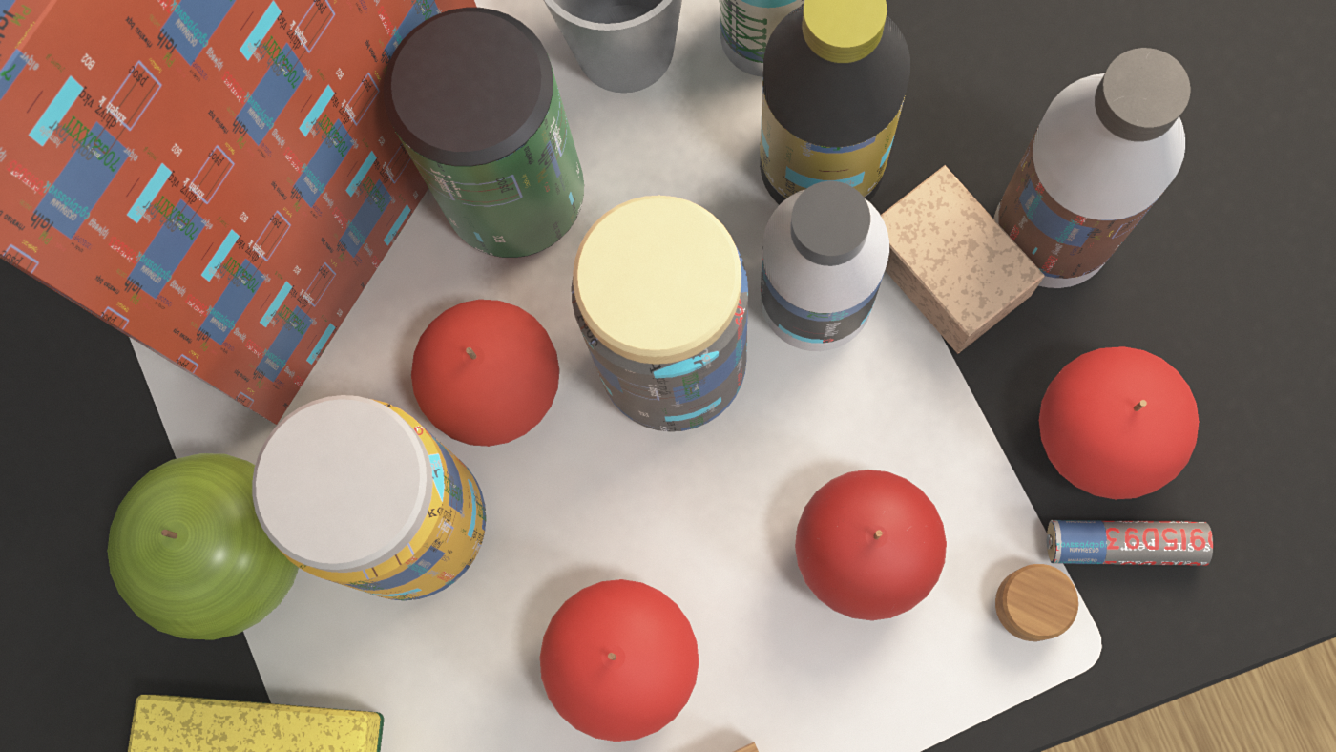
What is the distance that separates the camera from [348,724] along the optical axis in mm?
586

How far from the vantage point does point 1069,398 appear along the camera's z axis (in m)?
0.58

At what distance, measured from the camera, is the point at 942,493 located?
62.7 cm

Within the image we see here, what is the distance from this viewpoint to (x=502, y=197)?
22.92 inches

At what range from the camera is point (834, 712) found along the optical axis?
0.61 metres

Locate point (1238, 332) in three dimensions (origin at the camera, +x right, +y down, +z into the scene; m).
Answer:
(0.253, -0.019, 0.638)

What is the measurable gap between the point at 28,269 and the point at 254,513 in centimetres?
18.1

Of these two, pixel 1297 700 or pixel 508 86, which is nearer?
pixel 508 86

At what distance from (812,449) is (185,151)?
297mm

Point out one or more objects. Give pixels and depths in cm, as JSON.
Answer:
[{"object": "can", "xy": [487, 130], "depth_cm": 54.5}]

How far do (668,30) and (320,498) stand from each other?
255 mm

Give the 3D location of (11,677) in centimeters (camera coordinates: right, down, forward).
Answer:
(-28.7, 13.2, 62.9)

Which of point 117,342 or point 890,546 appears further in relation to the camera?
point 117,342

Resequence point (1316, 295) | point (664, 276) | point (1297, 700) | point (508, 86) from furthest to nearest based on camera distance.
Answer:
point (1297, 700) → point (1316, 295) → point (508, 86) → point (664, 276)

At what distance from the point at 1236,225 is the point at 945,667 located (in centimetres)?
24.0

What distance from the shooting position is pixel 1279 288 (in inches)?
25.24

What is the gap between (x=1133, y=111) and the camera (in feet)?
1.64

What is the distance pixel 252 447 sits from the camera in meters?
0.65
